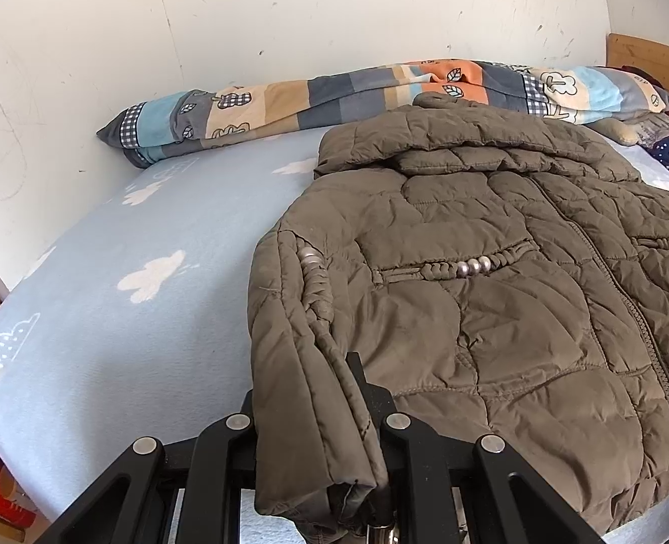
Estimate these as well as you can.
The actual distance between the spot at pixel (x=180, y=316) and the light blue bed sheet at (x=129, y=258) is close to 19.1 centimetres.
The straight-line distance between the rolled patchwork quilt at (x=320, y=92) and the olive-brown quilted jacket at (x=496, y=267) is 68.0 centimetres.
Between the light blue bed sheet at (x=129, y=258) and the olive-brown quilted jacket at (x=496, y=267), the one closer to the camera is the olive-brown quilted jacket.
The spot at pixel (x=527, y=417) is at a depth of 10.3 centimetres.
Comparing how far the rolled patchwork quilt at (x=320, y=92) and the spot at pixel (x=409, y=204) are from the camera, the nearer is the spot at pixel (x=409, y=204).
